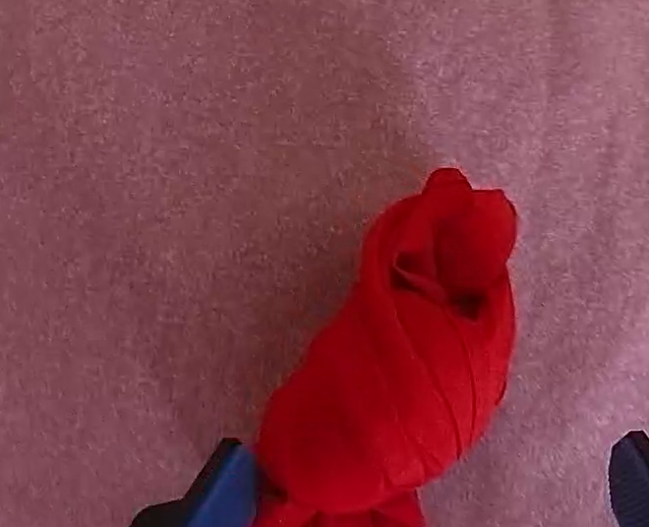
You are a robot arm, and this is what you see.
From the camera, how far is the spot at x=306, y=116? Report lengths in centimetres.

15.3

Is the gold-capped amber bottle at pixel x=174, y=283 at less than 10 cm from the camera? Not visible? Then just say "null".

null

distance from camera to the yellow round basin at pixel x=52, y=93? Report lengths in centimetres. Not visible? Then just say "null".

null

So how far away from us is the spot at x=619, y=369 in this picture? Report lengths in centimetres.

15.4

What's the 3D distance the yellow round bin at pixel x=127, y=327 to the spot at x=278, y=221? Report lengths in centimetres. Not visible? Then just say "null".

null

